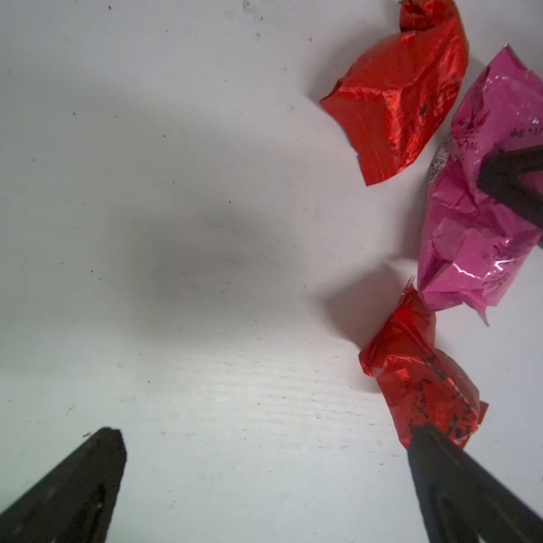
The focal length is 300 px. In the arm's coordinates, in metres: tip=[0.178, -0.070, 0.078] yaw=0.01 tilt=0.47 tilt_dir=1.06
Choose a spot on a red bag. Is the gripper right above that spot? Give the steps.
Red bag: pixel (390, 102)
Going straight down, the gripper lands at: (239, 360)
Error right in the picture ≈ 0.066 m
Error up in the picture ≈ 0.118 m
Picture right, in the arm's axes = (cos(yaw), sin(yaw)) = (cos(0.01), sin(0.01)) = (1.000, 0.010)
Picture up, in the arm's axes = (-sin(yaw), cos(yaw)) = (-0.010, 1.000)
Move = error right × picture right + error up × picture up = 0.066 × (1.000, 0.010) + 0.118 × (-0.010, 1.000) = (0.065, 0.119) m
New position = tip + move = (0.178, -0.070) + (0.065, 0.119) = (0.243, 0.049) m
Distance to move = √(0.065² + 0.119²) = 0.136 m
Lined up (within 0.02 m)? 0.136 ≥ 0.02, so no
